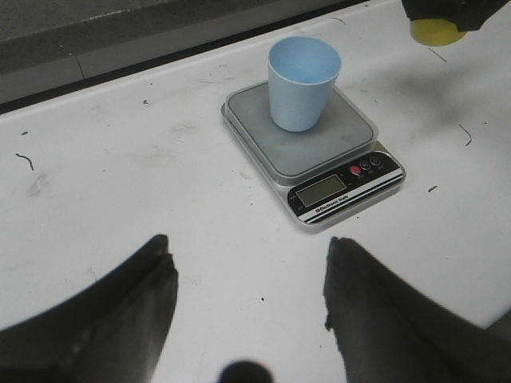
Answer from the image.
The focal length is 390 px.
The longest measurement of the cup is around 4 in.
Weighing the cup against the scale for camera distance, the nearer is the cup.
